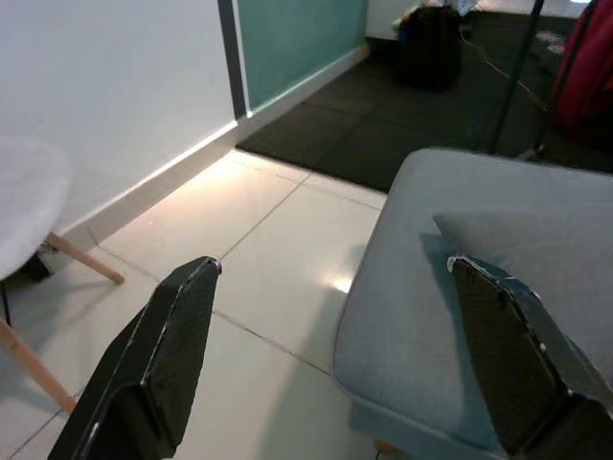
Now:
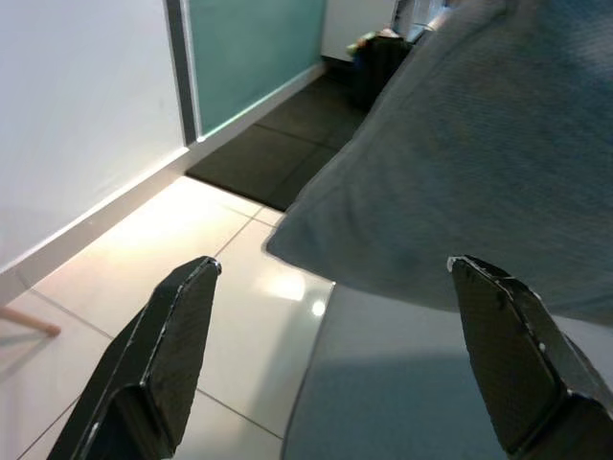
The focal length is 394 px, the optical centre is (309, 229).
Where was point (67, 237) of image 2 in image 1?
[130, 199]
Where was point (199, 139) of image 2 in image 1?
[248, 114]
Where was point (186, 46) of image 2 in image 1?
[234, 21]
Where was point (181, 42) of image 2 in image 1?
[230, 17]
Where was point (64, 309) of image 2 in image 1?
[128, 262]
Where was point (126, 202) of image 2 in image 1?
[182, 171]
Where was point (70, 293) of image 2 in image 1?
[132, 249]
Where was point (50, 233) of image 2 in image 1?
[115, 194]
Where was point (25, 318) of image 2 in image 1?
[94, 264]
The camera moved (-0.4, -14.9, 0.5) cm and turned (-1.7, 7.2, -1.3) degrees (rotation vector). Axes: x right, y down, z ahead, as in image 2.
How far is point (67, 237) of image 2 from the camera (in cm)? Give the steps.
Same point in image 1: (130, 199)
Lens distortion: small
Corrected for the turn = (130, 199) rotated by (1.7, -7.2, 1.3) degrees = (67, 180)
Disparity in y = 180 - 237 = -57 px
Pixels from centre = 180 - 229 = -49 px
Depth = (focal length · move down - pixels from centre · move ahead) / disparity = (394 · (-14.9) - (-49) · 0.5) / (-57) = (-5870.6 - (-24.5)) / (-57) = -5846.1 / (-57) = 102.6 cm
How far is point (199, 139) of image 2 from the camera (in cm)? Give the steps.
Same point in image 1: (248, 114)
Lens distortion: small
Corrected for the turn = (248, 114) rotated by (1.7, -7.2, 1.3) degrees = (198, 96)
Disparity in y = 96 - 139 = -43 px
Pixels from centre = 96 - 229 = -133 px
Depth = (focal length · move down - pixels from centre · move ahead) / disparity = (394 · (-14.9) - (-133) · 0.5) / (-43) = (-5870.6 - (-66.5)) / (-43) = -5804.1 / (-43) = 135.0 cm
